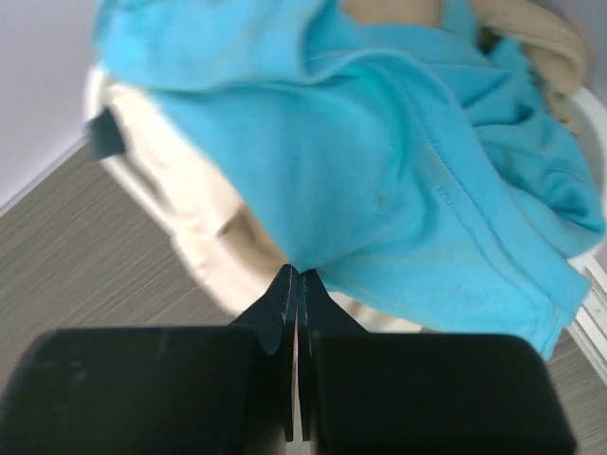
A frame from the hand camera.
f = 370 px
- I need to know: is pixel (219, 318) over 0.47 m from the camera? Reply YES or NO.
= NO
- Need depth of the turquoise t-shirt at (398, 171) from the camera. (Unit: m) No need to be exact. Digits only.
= 0.15
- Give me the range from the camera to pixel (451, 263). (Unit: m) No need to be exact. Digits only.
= 0.15
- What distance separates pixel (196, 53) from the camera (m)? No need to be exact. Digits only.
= 0.16
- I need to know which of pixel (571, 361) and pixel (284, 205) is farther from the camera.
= pixel (571, 361)
